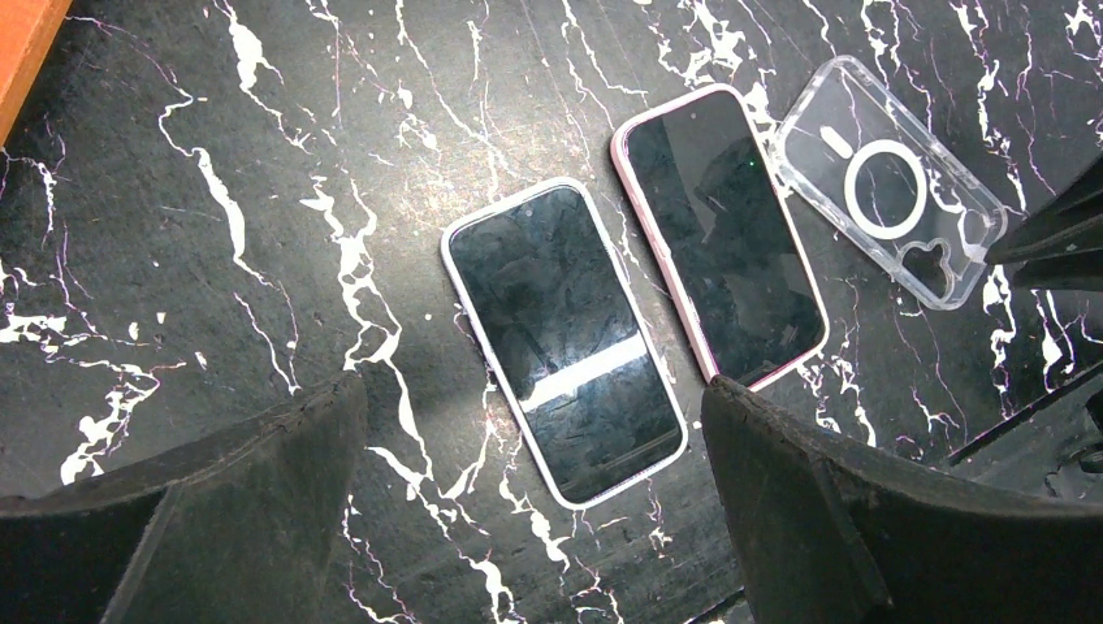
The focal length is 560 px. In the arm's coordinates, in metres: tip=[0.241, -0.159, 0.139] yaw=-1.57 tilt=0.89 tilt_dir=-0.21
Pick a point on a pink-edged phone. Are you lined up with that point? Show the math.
Pink-edged phone: pixel (695, 169)
Going straight down, the gripper lands at: (470, 352)
Offset right in the image ≈ 0.109 m
Offset up in the image ≈ 0.090 m
Image right, in the arm's axes = (cos(yaw), sin(yaw)) = (cos(-1.57), sin(-1.57)) = (0.001, -1.000)
Image up, in the arm's axes = (-sin(yaw), cos(yaw)) = (1.000, 0.001)
Move = offset right · image right + offset up · image up = 0.109 · (0.001, -1.000) + 0.090 · (1.000, 0.001) = (0.090, -0.109) m
New position = tip + move = (0.241, -0.159) + (0.090, -0.109) = (0.331, -0.268) m
Length of the move = √(0.090² + (-0.109)²) = 0.141 m
Lined up (within 0.02 m)? 0.141 ≥ 0.02, so no
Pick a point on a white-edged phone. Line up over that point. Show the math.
White-edged phone: pixel (530, 263)
Going straight down, the gripper lands at: (470, 352)
Offset right in the image ≈ 0.026 m
Offset up in the image ≈ 0.042 m
Image right, in the arm's axes = (cos(yaw), sin(yaw)) = (cos(-1.57), sin(-1.57)) = (0.001, -1.000)
Image up, in the arm's axes = (-sin(yaw), cos(yaw)) = (1.000, 0.001)
Move = offset right · image right + offset up · image up = 0.026 · (0.001, -1.000) + 0.042 · (1.000, 0.001) = (0.042, -0.026) m
New position = tip + move = (0.241, -0.159) + (0.042, -0.026) = (0.283, -0.185) m
Length of the move = √(0.042² + (-0.026)²) = 0.049 m
Lined up before the move (within 0.02 m)? 0.049 ≥ 0.02, so no
